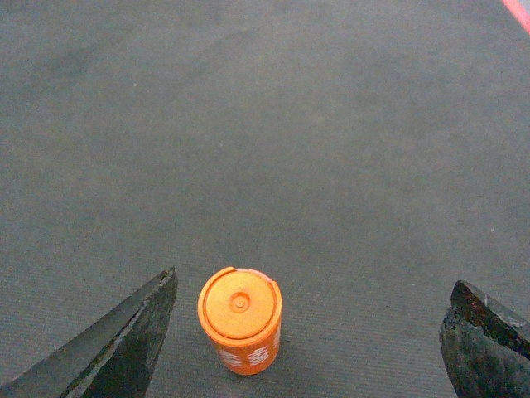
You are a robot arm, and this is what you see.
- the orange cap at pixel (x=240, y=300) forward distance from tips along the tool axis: 6cm
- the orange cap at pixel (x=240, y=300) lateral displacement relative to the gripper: left: 3cm
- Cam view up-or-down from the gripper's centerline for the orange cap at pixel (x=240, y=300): down
